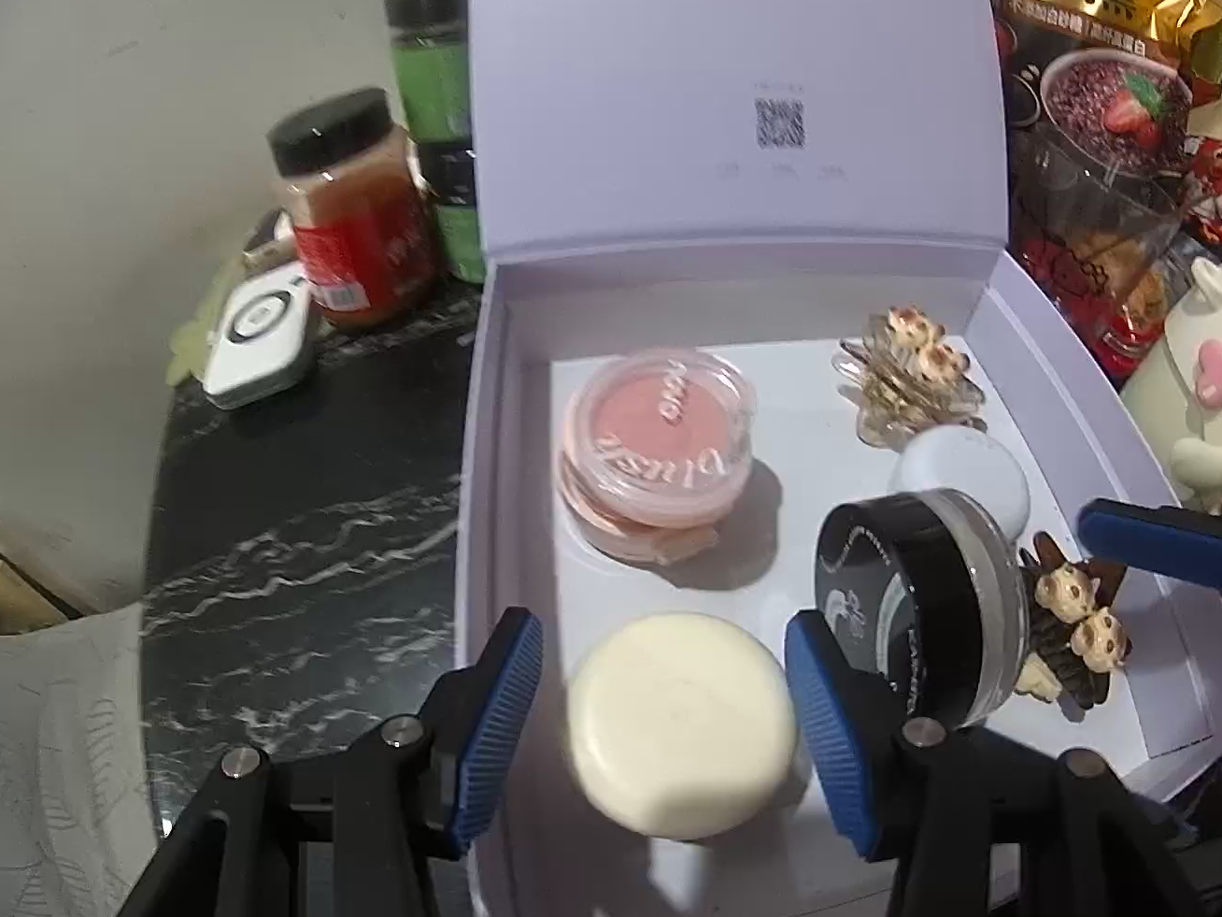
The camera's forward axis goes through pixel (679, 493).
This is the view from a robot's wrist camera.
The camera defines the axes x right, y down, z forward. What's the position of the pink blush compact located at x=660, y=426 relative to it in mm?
(-1, -11, 158)
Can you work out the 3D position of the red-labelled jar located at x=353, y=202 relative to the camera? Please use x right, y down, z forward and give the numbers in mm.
(-138, -117, 209)
